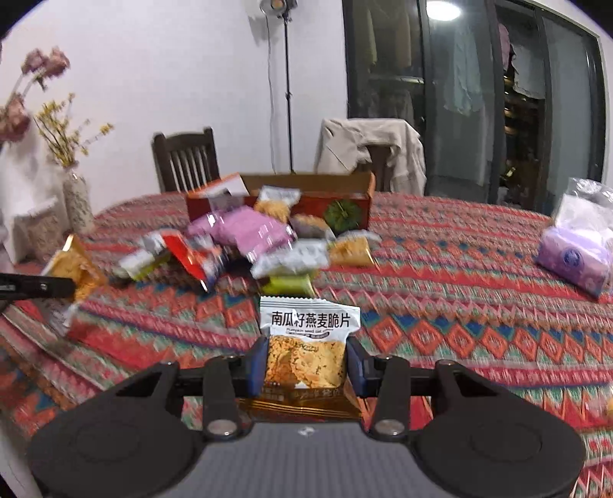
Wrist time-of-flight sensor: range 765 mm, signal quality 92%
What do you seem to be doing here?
Picking up snack packets
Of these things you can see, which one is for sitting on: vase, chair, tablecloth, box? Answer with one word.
Chair
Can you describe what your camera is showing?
A black gripper is in front of a small packet of food, on a table with a red patterned cloth, with more packets and an open box behind it and glass-fronted wardrobes in the background.
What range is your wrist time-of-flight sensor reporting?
The wrist time-of-flight sensor is reporting a range of 765 mm.
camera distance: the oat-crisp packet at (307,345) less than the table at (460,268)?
yes
